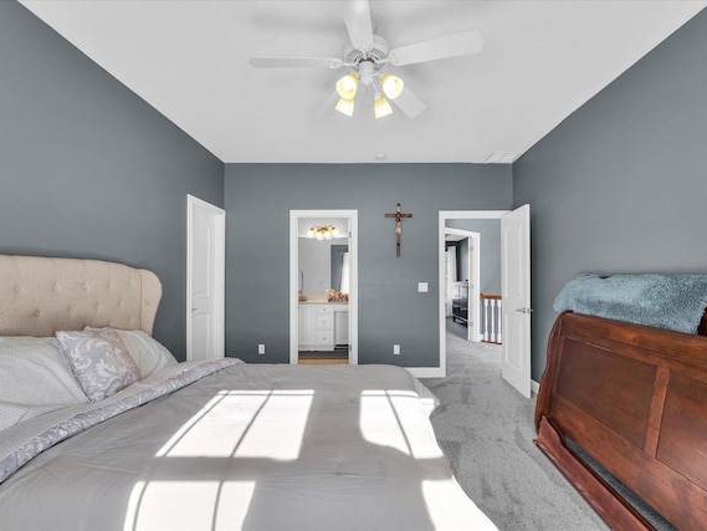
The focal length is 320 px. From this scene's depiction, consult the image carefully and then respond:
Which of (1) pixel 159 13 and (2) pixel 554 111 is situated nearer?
(1) pixel 159 13

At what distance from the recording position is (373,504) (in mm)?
960

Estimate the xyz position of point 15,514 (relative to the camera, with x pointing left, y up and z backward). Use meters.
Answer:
(1.01, -0.75, -1.00)

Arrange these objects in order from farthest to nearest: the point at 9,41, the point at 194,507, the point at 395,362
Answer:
the point at 395,362, the point at 9,41, the point at 194,507

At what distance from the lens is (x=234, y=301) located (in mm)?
3993

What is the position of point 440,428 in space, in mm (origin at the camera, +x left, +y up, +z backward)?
(-705, -1310, -2553)

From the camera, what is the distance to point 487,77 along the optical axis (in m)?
2.18

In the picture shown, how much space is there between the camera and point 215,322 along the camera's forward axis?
384 cm

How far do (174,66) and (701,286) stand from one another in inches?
125

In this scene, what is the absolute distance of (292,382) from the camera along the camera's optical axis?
1880mm

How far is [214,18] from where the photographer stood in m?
1.72

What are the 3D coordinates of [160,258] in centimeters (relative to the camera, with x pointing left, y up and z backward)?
(164, 6, -280)

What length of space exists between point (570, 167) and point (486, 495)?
2.62 m

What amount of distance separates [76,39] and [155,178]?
1.00 m

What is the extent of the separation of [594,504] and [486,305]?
4.39 m

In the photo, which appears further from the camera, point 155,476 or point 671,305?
point 671,305

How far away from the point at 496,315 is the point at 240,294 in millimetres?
4475

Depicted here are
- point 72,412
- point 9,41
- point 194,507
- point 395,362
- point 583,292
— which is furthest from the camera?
point 395,362

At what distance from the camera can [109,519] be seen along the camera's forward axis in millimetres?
978

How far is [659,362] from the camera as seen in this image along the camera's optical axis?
151cm

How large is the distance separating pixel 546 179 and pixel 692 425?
243 centimetres

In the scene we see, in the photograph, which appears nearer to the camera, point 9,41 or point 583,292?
point 9,41

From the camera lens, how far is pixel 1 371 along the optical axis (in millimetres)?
1265
